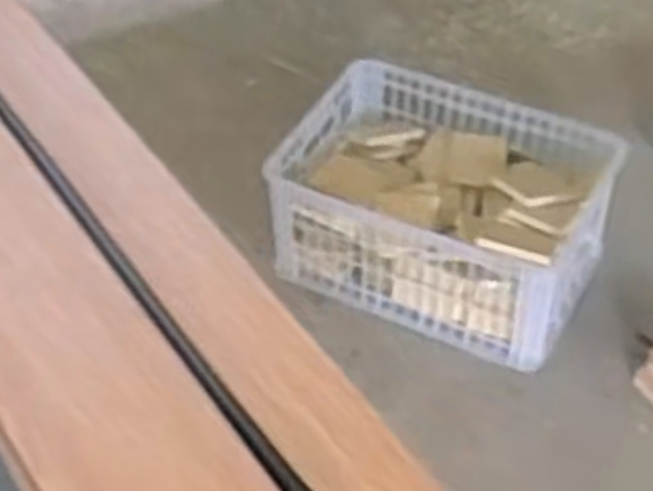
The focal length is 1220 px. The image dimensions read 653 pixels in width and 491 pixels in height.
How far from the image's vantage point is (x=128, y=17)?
2.461ft

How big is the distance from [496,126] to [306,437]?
1.448m

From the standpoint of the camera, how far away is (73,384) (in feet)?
1.224

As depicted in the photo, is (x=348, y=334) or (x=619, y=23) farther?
(x=619, y=23)

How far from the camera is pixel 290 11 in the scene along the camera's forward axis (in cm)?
213.3

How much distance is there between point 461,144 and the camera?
1.783 m

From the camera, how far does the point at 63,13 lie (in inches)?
28.06

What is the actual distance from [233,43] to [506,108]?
567mm

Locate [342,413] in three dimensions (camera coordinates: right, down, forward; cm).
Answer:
(0.5, 5.2, 38.1)

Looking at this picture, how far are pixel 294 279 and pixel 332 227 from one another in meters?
0.159

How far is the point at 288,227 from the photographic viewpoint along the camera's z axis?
5.546ft

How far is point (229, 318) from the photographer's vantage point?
1.331 feet

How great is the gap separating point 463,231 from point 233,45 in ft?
2.250

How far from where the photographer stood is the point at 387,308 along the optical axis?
1733 mm

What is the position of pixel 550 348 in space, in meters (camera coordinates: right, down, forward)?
(0.312, 0.143, 1.695)

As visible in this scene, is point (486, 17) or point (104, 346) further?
point (486, 17)

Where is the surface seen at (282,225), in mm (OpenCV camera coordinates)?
(-62, -28, 1696)

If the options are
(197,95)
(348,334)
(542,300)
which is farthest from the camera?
(197,95)

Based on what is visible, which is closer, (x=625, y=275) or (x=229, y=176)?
(x=625, y=275)

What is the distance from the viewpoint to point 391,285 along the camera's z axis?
1.713m

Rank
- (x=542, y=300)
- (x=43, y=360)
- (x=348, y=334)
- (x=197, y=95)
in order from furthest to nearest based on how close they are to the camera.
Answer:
(x=197, y=95), (x=348, y=334), (x=542, y=300), (x=43, y=360)

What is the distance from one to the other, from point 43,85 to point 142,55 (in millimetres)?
1614

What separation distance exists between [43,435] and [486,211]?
134.4 centimetres
